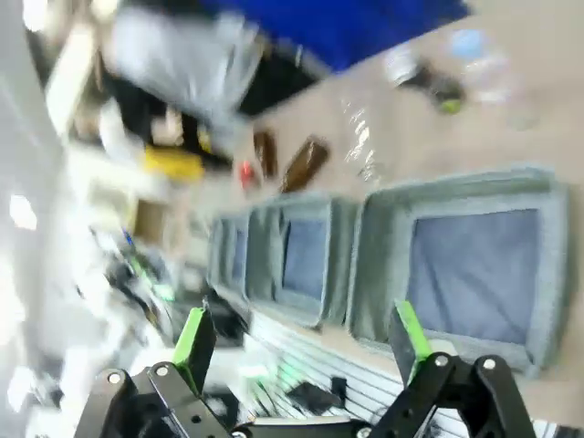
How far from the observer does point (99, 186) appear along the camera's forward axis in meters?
3.842

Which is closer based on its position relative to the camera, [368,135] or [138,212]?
[368,135]

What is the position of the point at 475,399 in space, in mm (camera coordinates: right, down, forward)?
(57, 54, 83)

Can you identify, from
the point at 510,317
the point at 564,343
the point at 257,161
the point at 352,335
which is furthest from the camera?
the point at 257,161

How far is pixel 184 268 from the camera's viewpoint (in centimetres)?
229.0

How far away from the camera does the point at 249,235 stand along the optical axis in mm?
768

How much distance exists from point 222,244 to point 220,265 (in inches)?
2.83

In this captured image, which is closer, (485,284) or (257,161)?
(485,284)

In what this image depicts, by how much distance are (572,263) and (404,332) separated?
1.035 feet

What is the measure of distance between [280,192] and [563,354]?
0.718 meters

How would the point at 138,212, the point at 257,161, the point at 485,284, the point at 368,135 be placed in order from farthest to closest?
the point at 138,212 → the point at 257,161 → the point at 368,135 → the point at 485,284

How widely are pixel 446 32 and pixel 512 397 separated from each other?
607mm

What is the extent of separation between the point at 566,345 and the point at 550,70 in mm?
350

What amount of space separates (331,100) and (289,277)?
428mm

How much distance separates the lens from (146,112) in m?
1.051

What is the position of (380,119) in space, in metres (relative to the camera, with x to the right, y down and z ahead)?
(0.168, -0.201, 0.594)

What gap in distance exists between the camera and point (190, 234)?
1997mm

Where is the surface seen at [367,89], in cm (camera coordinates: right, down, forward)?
(15.6, -28.4, 64.4)

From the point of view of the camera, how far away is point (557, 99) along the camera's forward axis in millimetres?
307

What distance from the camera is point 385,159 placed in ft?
1.866

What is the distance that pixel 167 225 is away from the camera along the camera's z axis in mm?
2298

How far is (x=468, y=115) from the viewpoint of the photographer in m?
0.432
